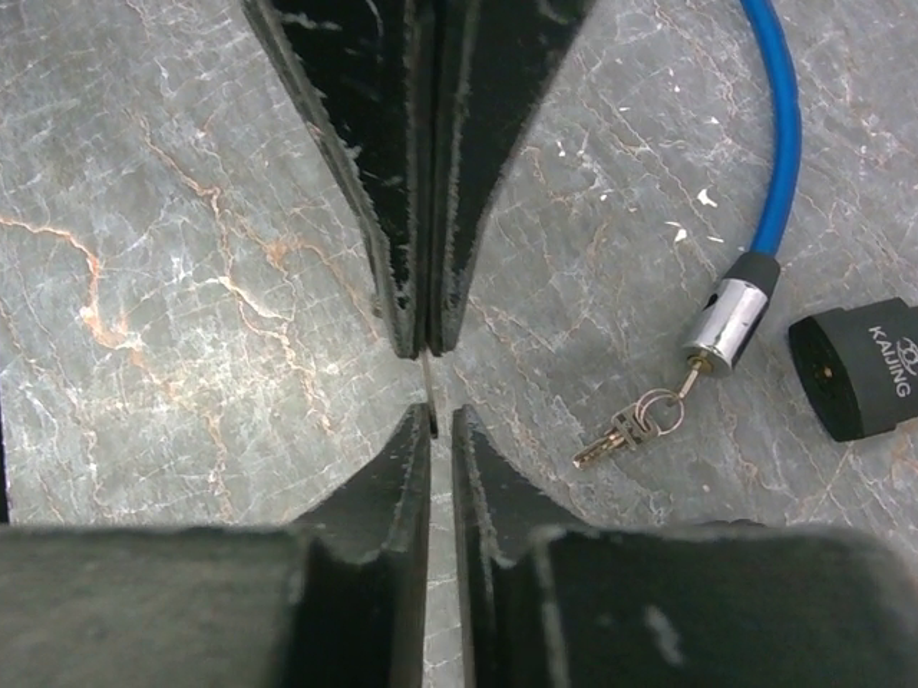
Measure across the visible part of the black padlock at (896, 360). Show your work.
Actual span ≈ 5.1 cm
Opposite edges: (878, 302), (914, 416)
Apparent span = √((914 − 878)² + (416 − 302)²) = 120 px
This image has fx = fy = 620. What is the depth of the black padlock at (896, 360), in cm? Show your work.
Distance from the camera = focal length × actual span ÷ apparent span = 620 × 5.1 ÷ 120 = 26.4 cm
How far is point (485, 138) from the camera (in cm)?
8.5
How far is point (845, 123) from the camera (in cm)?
32.5
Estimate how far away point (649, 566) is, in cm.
3.3
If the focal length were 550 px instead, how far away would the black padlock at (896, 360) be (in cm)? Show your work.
Distance from the camera = focal length × actual span ÷ apparent span = 550 × 5.1 ÷ 120 = 23.4 cm
